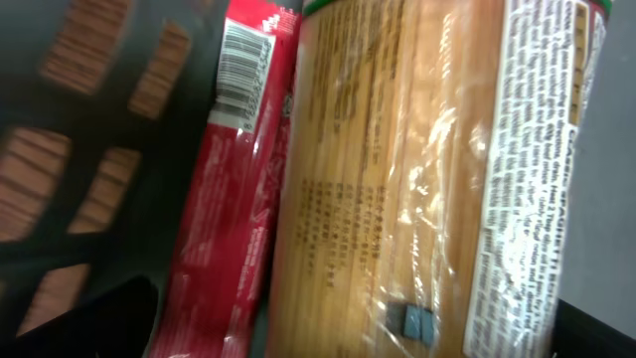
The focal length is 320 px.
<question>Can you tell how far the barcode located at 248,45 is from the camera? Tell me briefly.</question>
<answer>8.8 cm, roughly.</answer>
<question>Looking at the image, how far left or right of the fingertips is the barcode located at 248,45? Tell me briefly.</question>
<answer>Something like 1.8 cm left.</answer>
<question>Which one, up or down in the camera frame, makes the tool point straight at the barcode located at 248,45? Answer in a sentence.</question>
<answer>I'd say up.</answer>
